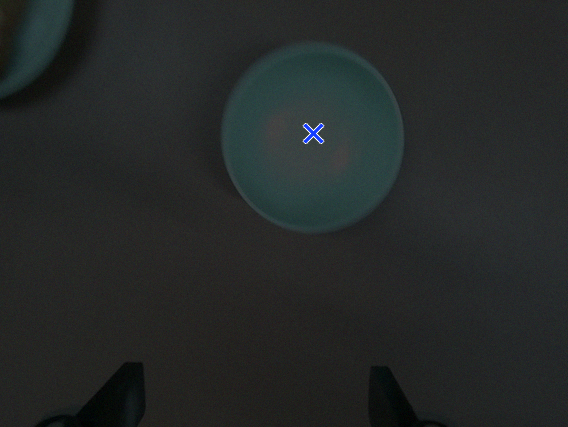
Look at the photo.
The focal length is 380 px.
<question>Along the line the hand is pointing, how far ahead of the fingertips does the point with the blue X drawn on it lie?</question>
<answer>18.0 centimetres</answer>
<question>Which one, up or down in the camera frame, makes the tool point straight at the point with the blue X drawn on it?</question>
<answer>up</answer>
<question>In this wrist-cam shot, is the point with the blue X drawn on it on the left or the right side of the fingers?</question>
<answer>right</answer>
